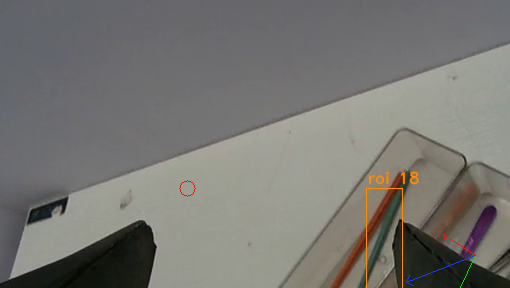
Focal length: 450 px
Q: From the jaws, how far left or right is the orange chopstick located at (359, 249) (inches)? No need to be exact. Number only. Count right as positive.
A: 3
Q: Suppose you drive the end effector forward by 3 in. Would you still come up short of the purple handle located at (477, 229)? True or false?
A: true
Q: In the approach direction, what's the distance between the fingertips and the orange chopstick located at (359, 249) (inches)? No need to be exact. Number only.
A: 6
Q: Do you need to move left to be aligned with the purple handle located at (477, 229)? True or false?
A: false
